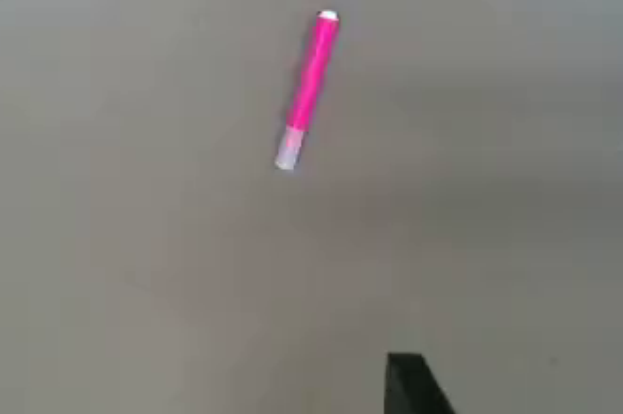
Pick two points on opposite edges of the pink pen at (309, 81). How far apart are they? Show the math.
True size ~ 13.4 cm
Edge pixels: (284, 170), (330, 11)
Size in the image = sqrt((330 - 284)**2 + (170 - 11)**2) = 166 px
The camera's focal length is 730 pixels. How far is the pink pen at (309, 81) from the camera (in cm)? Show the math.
Depth = focal length * true size / size in the image = 730 * 13.4 / 166 = 58.9 cm
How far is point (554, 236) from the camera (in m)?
0.61
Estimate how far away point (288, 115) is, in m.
0.60
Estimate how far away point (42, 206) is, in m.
0.62
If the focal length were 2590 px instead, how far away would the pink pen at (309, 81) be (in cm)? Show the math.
Depth = focal length * true size / size in the image = 2590 * 13.4 / 166 = 209.1 cm
